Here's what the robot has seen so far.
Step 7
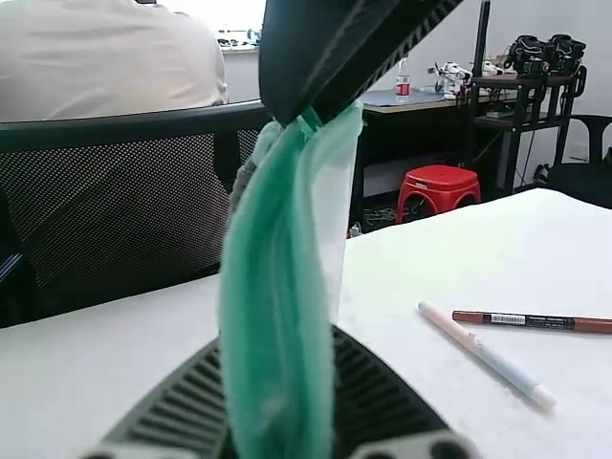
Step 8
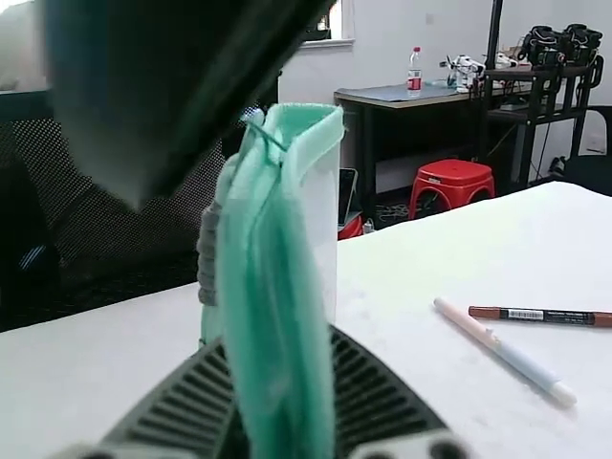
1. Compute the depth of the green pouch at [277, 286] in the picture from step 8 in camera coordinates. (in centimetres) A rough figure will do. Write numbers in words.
Ten centimetres
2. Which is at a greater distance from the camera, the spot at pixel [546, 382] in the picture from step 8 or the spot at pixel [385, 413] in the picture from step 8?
The spot at pixel [546, 382] in the picture from step 8
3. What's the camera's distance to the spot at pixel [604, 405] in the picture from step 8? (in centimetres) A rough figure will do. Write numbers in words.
Thirty-four centimetres
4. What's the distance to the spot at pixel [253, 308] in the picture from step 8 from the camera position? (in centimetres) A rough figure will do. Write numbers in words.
Ten centimetres
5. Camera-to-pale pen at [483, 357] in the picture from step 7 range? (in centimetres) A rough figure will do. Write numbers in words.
Forty centimetres
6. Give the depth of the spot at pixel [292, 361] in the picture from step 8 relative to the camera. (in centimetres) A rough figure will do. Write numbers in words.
Ten centimetres
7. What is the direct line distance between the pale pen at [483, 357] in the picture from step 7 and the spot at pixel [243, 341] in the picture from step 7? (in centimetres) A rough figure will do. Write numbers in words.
Thirty-seven centimetres
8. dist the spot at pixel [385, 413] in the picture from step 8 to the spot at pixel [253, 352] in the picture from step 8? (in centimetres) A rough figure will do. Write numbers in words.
Three centimetres
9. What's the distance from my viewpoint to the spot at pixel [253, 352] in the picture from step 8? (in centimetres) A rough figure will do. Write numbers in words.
Ten centimetres
